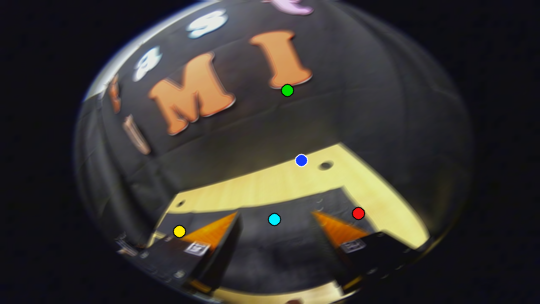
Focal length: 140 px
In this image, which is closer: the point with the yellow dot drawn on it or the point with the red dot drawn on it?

The point with the red dot drawn on it

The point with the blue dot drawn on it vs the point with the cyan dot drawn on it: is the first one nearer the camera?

No

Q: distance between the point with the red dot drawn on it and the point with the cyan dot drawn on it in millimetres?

242 mm

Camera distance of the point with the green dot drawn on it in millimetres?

455 mm

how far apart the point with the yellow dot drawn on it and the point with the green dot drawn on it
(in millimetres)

811 mm

